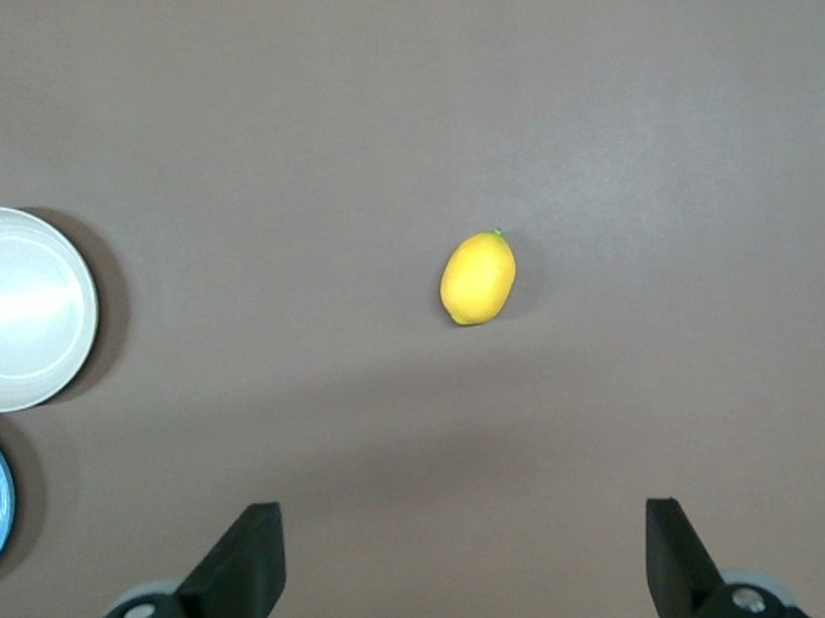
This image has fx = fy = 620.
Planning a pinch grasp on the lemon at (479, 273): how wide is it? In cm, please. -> Looks like 6.0 cm.
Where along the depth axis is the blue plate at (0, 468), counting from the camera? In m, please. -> The depth is 0.611 m.
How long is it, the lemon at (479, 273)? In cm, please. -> I'd guess 8.8 cm.
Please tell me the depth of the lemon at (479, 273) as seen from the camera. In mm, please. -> 540 mm.
